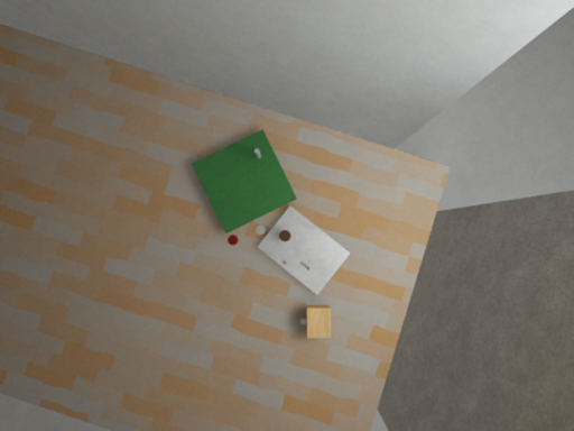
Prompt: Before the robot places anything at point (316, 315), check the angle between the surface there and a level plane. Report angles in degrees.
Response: 0 degrees.

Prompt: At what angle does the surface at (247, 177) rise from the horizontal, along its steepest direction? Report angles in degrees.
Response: 0 degrees.

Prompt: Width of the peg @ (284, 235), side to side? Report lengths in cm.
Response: 2.7 cm.

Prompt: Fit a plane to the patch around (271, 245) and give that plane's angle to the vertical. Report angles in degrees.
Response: 90 degrees.

